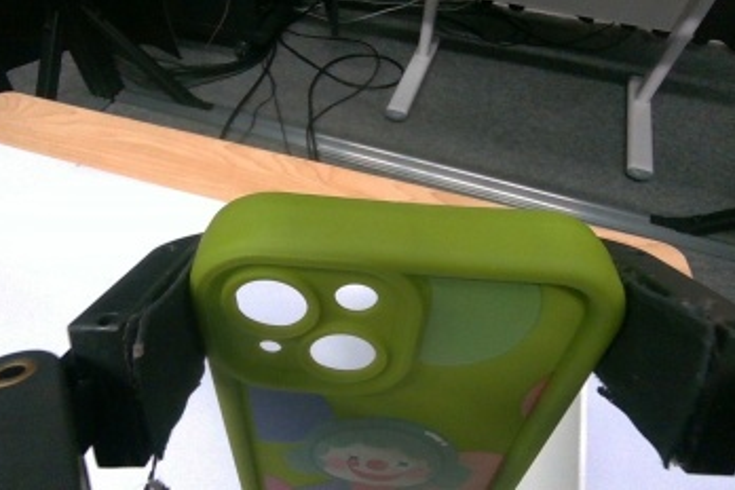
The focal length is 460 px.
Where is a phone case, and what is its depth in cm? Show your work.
Location: (410, 324)
Edge pixels: (205, 342), (609, 342)
Size in pixels = 609 - 205 = 404 px
Actual size: about 7.0 cm
Distance from the camera = focal length * actual size / size in pixels = 460 * 7.0 / 404 = 8.0 cm
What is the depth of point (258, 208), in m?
0.076
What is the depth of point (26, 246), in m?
0.404
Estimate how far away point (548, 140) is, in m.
1.459
